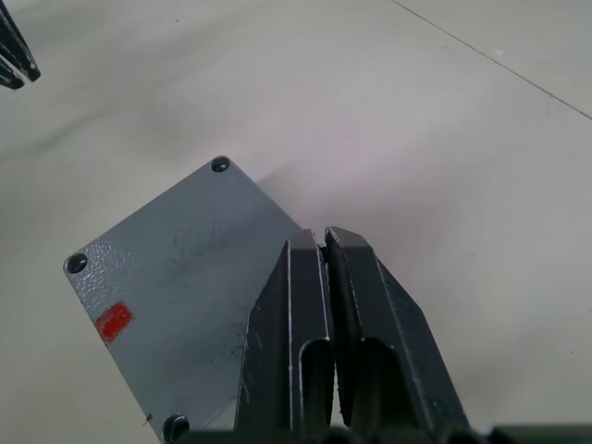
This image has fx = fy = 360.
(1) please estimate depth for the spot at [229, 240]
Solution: ~12.6 centimetres
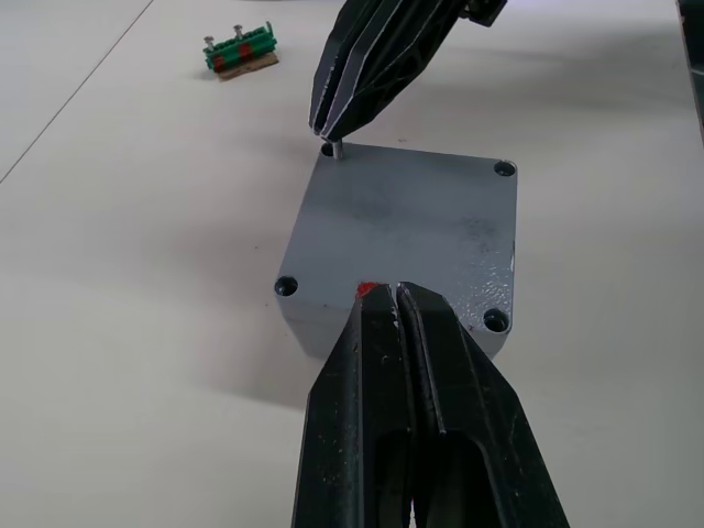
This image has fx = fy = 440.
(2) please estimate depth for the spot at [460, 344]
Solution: ~6.9 centimetres
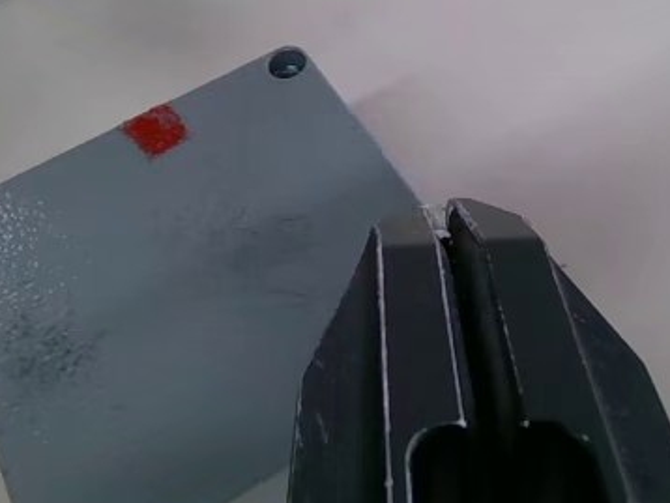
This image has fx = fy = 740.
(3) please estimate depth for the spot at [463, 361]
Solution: ~6.6 centimetres
